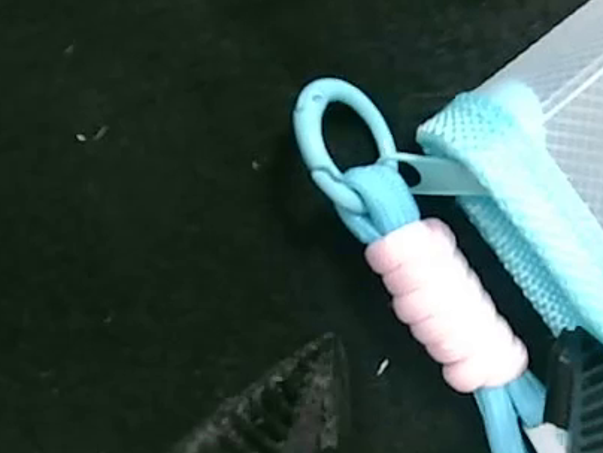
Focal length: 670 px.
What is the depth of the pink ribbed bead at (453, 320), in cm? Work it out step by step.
Physical size ≈ 3.6 cm
Edges: (396, 230), (495, 385)
Apparent size = sqrt((495 - 396)^2 + (385 - 230)^2) = 184 px
Depth = focal length * physical size / apparent size = 670 * 3.6 / 184 = 13.1 cm
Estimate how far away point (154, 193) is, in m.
0.121
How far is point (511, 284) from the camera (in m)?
0.136
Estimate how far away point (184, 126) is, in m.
0.121
